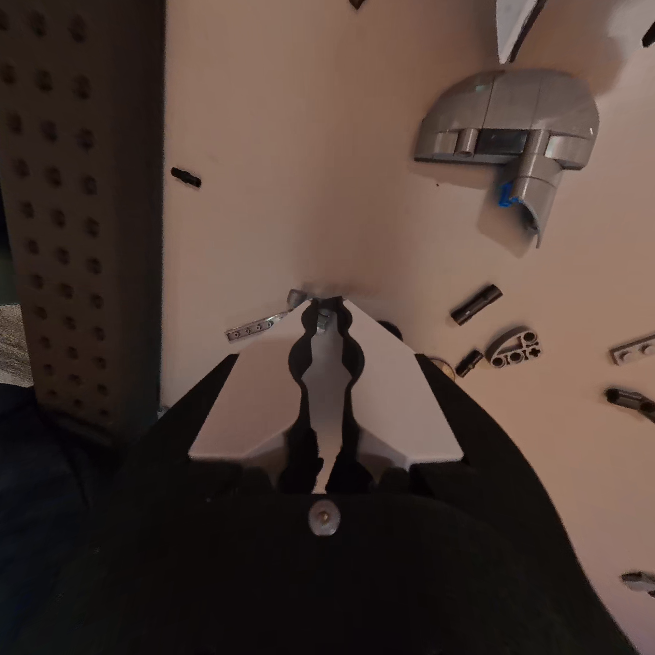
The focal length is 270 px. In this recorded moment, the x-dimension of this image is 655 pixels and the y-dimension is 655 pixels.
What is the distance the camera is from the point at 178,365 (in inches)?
7.67

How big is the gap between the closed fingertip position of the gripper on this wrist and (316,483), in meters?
0.134

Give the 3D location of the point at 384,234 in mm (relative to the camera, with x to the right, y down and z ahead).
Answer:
(29, -48, 141)

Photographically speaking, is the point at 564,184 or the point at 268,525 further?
the point at 564,184

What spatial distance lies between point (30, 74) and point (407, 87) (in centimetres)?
18.5

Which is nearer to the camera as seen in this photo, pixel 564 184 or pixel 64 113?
pixel 564 184

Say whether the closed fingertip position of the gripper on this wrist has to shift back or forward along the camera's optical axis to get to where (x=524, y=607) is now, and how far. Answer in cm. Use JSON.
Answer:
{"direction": "back", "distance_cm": 11.3}

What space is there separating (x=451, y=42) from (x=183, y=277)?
0.583 feet

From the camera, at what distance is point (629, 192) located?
4.50 inches

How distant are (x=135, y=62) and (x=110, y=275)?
0.107m

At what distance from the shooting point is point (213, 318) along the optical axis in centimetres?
17.8

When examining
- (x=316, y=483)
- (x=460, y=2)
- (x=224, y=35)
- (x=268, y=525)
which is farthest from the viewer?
(x=316, y=483)

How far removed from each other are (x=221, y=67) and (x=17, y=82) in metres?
0.105

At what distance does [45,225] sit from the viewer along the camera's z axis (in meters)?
0.161

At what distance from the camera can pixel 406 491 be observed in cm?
5.7

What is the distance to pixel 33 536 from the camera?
5.83 inches

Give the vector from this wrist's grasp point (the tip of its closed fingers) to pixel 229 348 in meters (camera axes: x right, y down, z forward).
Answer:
(-0.065, 0.029, 0.029)

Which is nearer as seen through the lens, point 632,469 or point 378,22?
point 378,22

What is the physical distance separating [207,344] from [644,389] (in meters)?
0.240

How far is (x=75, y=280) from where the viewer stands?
0.167 m

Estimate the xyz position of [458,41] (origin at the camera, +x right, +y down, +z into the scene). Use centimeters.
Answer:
(5.4, -11.8, 11.3)

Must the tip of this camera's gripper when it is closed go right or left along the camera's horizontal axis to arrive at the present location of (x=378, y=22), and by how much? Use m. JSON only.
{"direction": "right", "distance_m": 0.021}

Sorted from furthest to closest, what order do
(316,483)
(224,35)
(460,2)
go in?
(316,483), (224,35), (460,2)

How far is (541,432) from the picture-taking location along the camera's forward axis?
15.0 centimetres

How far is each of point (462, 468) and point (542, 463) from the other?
137 millimetres

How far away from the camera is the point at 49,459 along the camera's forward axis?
180 mm

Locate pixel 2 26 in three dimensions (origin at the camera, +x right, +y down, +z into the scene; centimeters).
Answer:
(-15.8, -14.6, 13.3)
